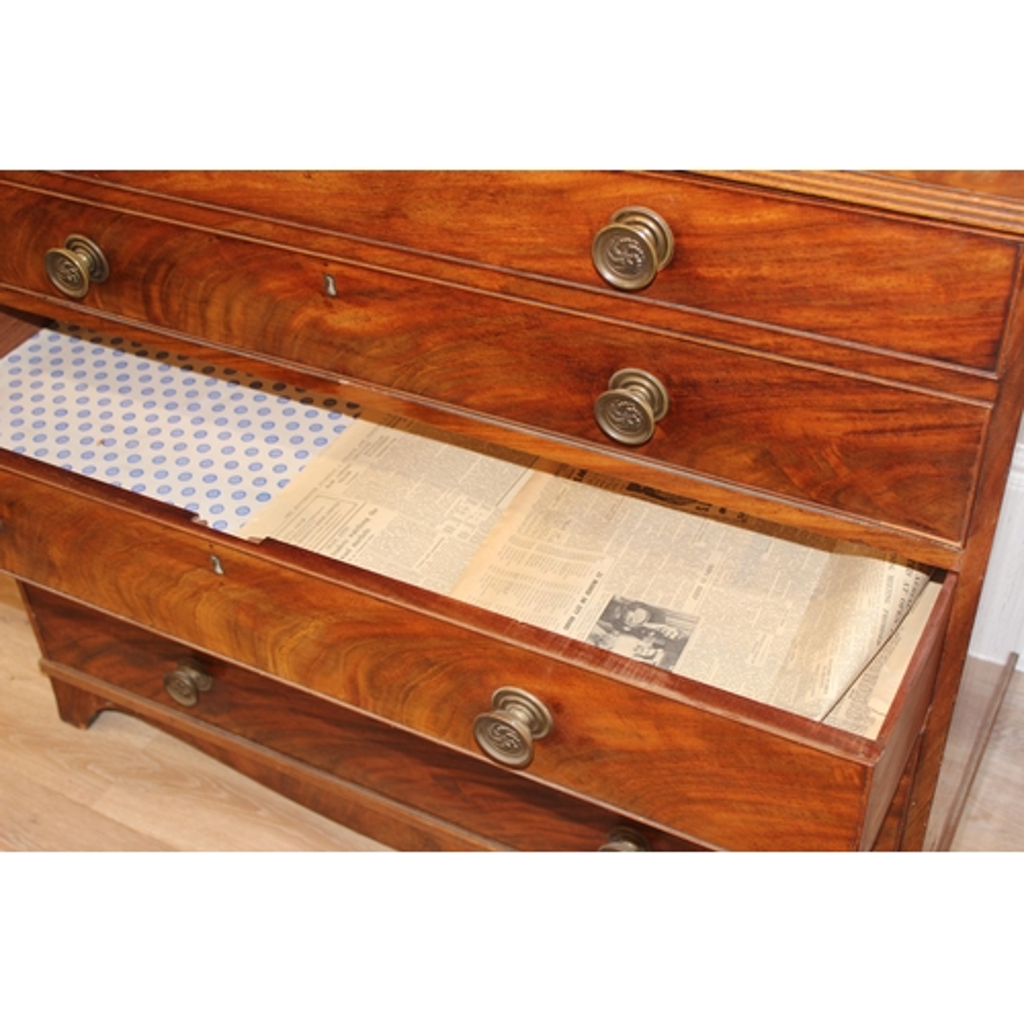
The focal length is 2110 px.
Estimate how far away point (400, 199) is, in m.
1.49
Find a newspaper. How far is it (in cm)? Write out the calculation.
Position in the image: (605, 562)
Edges: (285, 488), (887, 642)
Apparent size = √((887 − 285)² + (642 − 488)²) = 621 px
Physical size ≈ 50.0 cm
Distance from the camera = focal length × physical size / apparent size = 2110 × 50.0 / 621 = 169.9 cm
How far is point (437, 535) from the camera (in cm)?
172.5
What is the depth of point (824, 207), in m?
1.35
